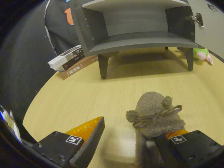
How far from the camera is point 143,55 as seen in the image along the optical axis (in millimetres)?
426

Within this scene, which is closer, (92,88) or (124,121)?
(124,121)

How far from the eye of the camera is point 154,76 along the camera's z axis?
0.279 meters

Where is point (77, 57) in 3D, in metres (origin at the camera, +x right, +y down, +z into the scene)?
(-0.188, -0.160, 0.442)

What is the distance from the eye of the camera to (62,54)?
1.490 feet

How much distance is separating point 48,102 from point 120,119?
0.307 m

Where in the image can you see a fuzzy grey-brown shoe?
(153, 113)

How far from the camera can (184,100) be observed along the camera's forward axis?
16.9 cm

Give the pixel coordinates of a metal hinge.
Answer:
(197, 18)

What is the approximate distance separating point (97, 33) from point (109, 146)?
1.260 feet

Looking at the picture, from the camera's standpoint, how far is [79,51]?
43.8cm

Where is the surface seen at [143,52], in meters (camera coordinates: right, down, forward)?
(0.174, -0.211, 0.464)

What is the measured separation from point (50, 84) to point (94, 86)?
337 millimetres

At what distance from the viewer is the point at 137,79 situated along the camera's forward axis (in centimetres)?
28.6

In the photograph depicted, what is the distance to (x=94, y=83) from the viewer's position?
326mm

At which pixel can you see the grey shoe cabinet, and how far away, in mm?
(138,42), 208 mm

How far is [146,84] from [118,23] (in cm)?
39.3

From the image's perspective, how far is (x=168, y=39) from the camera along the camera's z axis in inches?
8.05

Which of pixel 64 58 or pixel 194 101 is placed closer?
pixel 194 101

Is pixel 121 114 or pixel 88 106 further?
pixel 88 106
